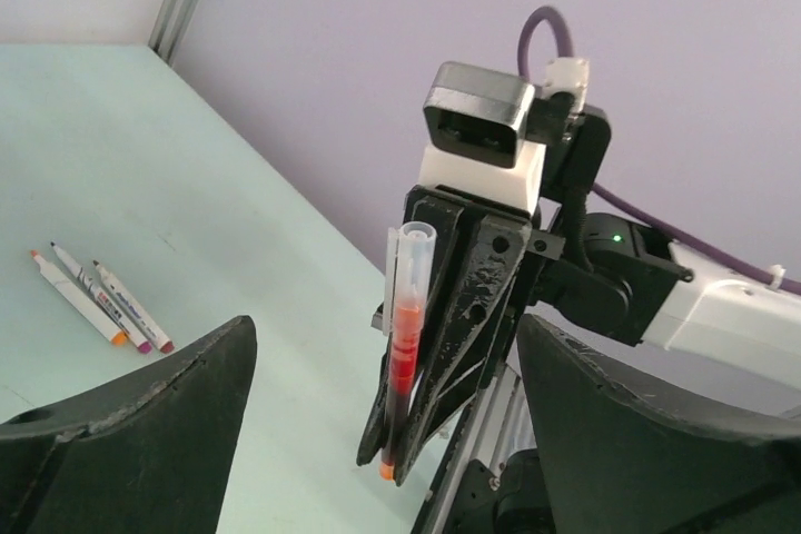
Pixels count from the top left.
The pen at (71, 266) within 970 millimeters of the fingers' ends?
Yes
